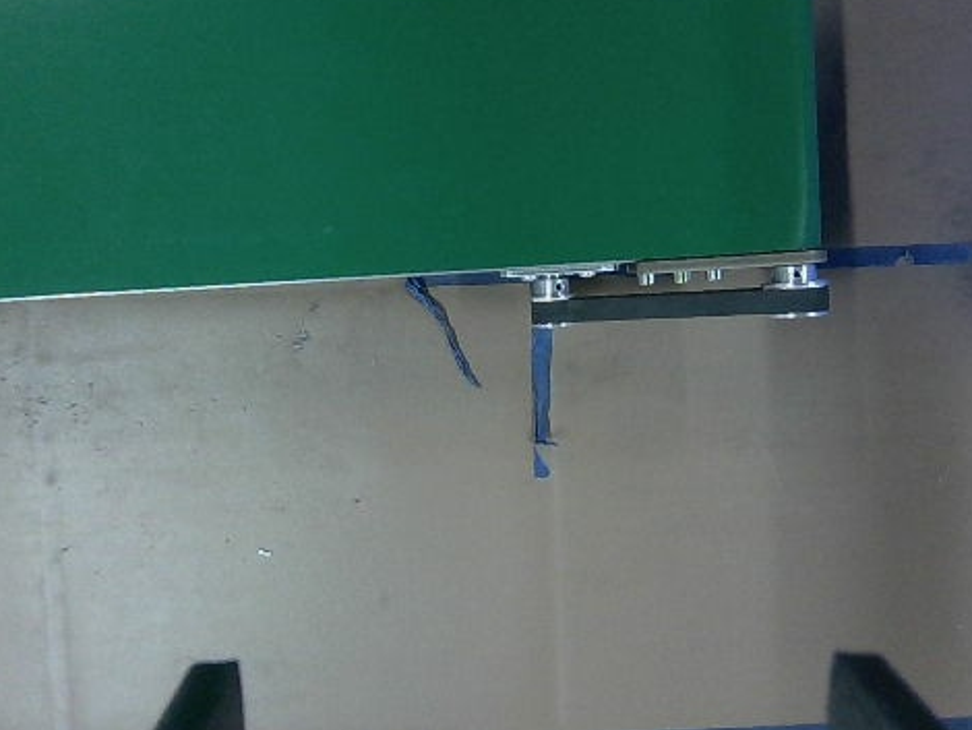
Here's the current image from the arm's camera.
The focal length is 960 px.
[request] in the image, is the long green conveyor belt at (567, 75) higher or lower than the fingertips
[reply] higher
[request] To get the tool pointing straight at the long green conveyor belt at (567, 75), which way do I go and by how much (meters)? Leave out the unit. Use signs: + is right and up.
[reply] (0.032, 0.136)
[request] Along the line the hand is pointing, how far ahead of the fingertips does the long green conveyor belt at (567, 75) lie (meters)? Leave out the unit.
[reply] 0.249
